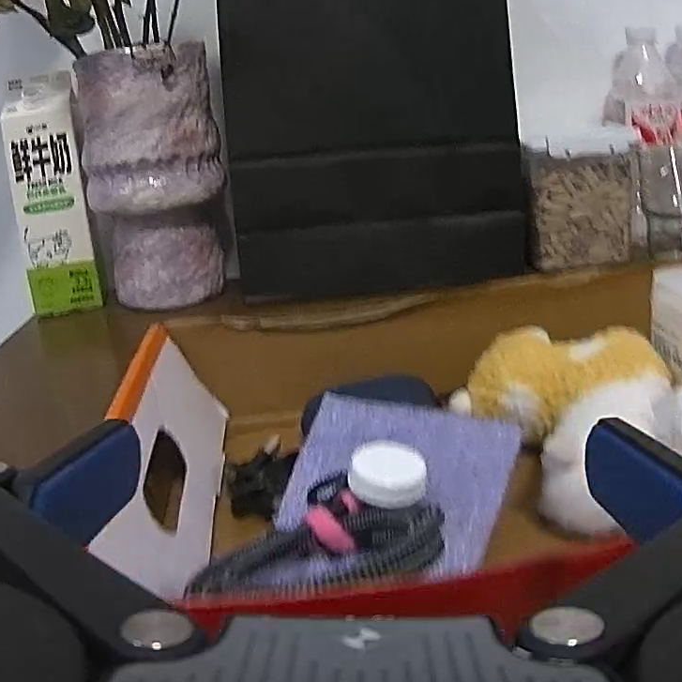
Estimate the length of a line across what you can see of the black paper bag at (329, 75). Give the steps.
True size ≈ 25.5 cm
Opposite edges: (222, 86), (511, 58)
Size in pixels = √((511 - 222)² + (86 - 58)²) = 290 px
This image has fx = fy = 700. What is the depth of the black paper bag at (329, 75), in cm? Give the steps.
Distance = focal length × true size / size in pixels = 700 × 25.5 / 290 = 61.6 cm
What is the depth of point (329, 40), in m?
0.59
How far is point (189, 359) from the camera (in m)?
0.39
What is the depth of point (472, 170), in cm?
61.3
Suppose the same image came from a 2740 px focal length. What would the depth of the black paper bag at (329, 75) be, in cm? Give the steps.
Distance = focal length × true size / size in pixels = 2740 × 25.5 / 290 = 240.9 cm
